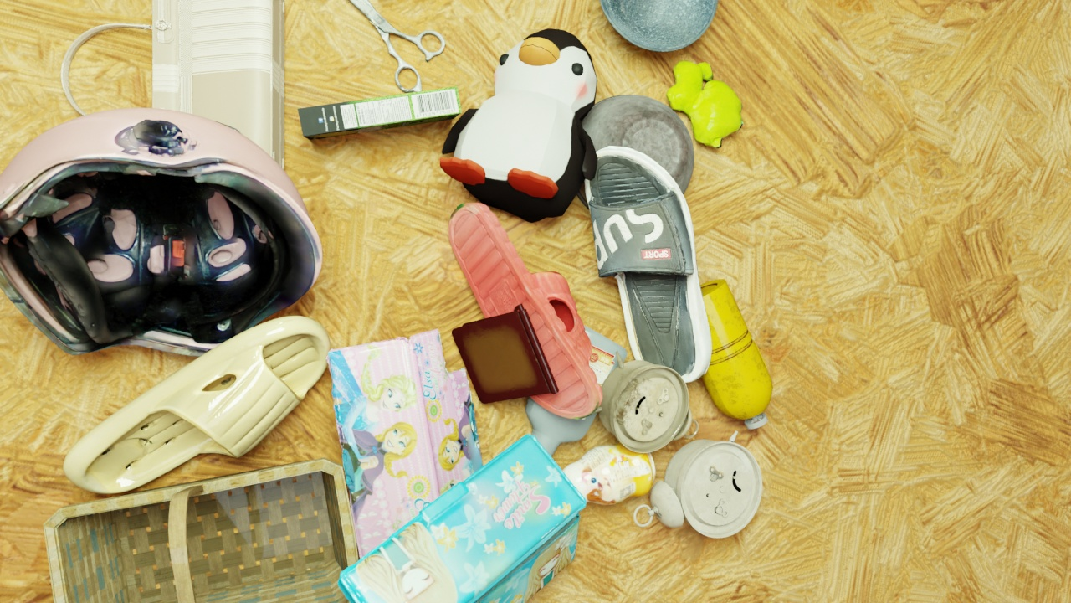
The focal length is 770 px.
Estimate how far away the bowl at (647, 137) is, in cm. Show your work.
Edge pixels: (584, 118), (692, 172)
Real span parallel to the image plane ≈ 13.0 cm
Span in the image = √((692 - 584)² + (172 - 118)²) = 121 px
Depth = focal length · real span / span in the image = 770 · 13.0 / 121 = 82.7 cm
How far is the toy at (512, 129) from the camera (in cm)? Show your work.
Edge pixels: (584, 48), (479, 201)
Real span parallel to the image plane ≈ 19.0 cm
Span in the image = √((584 - 479)² + (201 - 48)²) = 186 px
Depth = focal length · real span / span in the image = 770 · 19.0 / 186 = 78.7 cm
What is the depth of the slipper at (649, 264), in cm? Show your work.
Edge pixels: (630, 148), (665, 366)
Real span parallel to the image plane ≈ 22.7 cm
Span in the image = √((665 - 630)² + (366 - 148)²) = 221 px
Depth = focal length · real span / span in the image = 770 · 22.7 / 221 = 79.1 cm
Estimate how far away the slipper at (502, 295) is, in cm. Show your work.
Edge pixels: (465, 203), (590, 414)
Real span parallel to the image plane ≈ 24.9 cm
Span in the image = √((590 - 465)² + (414 - 203)²) = 245 px
Depth = focal length · real span / span in the image = 770 · 24.9 / 245 = 78.3 cm
